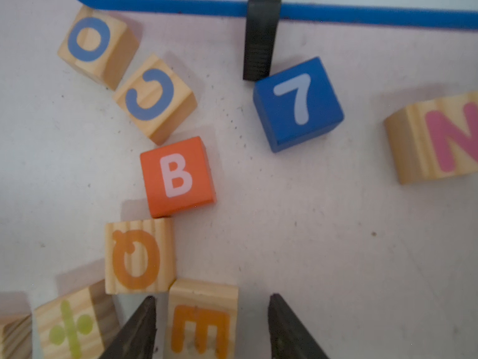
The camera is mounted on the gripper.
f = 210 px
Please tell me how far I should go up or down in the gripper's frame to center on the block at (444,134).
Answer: Up: 2.6 inches.
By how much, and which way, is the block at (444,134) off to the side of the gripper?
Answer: Right: 3.7 inches.
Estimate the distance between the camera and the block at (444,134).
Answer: Roughly 3.4 inches.
